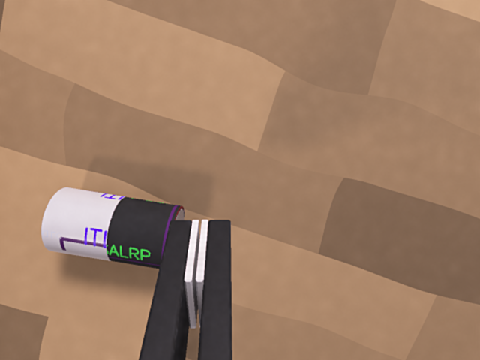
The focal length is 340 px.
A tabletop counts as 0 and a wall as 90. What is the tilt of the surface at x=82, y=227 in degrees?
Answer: 12 deg.
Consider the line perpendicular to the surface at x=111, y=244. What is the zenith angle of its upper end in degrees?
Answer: 9 deg.
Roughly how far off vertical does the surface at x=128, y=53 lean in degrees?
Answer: 90 deg.
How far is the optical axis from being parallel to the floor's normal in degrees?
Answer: 9 deg.
